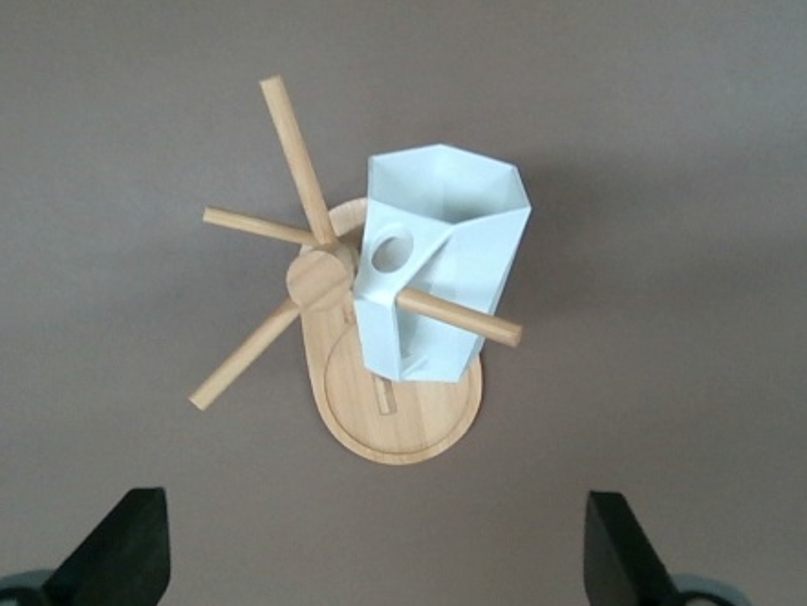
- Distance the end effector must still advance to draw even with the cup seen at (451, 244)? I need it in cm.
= 16.3
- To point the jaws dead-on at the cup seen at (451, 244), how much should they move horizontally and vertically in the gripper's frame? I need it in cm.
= 2.4 to the right / 5.8 up
